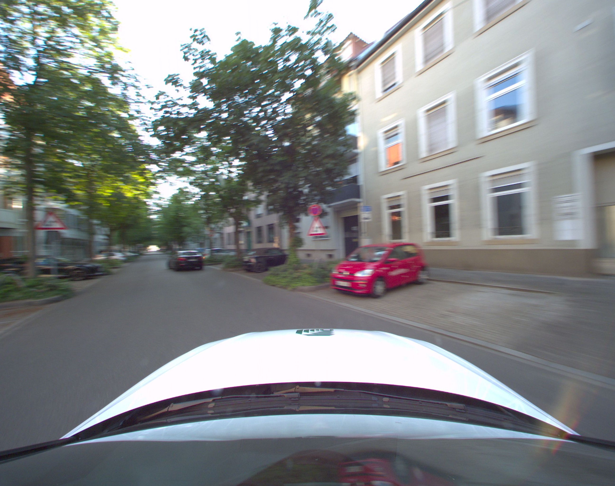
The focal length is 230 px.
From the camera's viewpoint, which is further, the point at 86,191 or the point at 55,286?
the point at 86,191

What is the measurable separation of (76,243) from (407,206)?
45992mm

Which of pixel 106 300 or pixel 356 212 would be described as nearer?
pixel 106 300

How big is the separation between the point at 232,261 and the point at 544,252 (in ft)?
50.7

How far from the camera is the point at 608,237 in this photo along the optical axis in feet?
22.8

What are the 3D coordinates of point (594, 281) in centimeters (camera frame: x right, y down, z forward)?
(778, 109, 632)

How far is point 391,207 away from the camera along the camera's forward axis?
15.1 metres

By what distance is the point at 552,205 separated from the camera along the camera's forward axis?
24.6 feet

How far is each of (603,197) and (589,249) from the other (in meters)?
1.69

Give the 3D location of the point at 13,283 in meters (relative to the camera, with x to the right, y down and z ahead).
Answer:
(-9.87, 1.38, 7.61)

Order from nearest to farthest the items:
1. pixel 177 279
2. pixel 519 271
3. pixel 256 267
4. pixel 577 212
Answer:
pixel 577 212
pixel 519 271
pixel 177 279
pixel 256 267

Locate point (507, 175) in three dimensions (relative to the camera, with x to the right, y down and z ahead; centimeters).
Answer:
(725, -241, 852)

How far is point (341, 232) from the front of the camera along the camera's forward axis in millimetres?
16595

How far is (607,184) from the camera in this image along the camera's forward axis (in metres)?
6.95

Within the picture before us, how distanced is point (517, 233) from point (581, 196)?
1.85 m

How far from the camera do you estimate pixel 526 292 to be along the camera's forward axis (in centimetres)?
611

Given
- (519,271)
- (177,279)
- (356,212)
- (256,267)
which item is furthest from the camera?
(356,212)

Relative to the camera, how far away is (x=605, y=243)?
22.8 feet

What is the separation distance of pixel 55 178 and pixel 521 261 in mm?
19510

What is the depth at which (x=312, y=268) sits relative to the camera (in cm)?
886

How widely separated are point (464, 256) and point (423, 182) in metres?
3.81

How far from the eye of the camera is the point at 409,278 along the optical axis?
23.9 feet

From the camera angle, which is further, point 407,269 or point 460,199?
point 460,199
